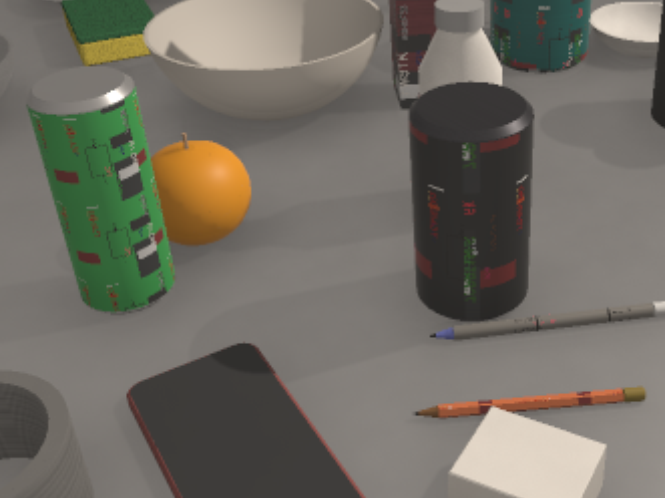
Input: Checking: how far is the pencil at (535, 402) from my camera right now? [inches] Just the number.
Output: 18.0
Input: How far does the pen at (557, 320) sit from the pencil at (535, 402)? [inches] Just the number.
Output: 2.6
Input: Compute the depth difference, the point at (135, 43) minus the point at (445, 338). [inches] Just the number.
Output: 14.1
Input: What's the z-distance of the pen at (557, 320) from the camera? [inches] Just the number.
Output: 19.9
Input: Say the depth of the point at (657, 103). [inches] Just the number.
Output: 27.3
